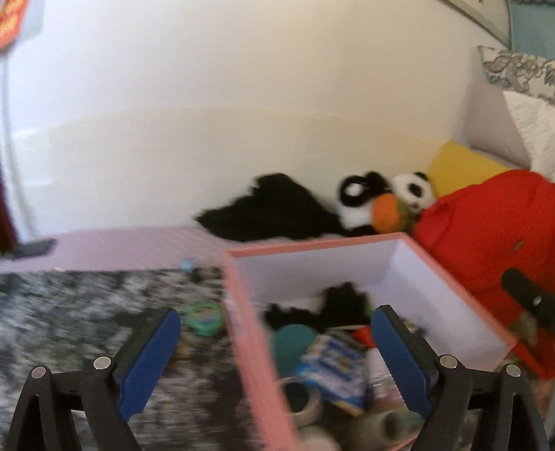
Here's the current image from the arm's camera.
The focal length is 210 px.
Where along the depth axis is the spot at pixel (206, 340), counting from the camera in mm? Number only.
302
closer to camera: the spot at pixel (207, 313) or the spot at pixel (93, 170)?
spot at pixel (207, 313)
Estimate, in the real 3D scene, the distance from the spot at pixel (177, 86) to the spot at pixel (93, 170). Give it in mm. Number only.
285
